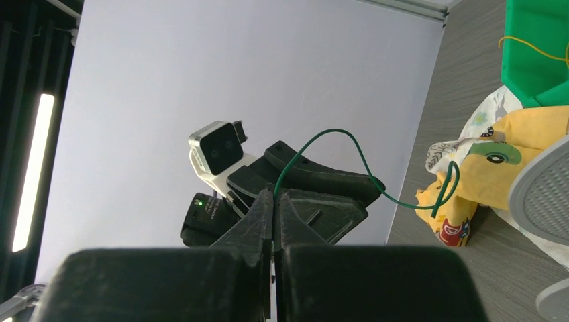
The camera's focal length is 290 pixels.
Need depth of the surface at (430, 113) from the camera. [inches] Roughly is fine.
27 in.
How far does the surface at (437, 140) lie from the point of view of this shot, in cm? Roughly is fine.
63 cm.
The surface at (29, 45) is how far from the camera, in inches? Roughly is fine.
74 in.
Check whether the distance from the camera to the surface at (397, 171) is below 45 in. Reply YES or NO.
YES.
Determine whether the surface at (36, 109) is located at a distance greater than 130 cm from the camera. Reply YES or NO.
YES.
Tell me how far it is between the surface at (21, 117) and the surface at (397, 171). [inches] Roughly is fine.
94 in.
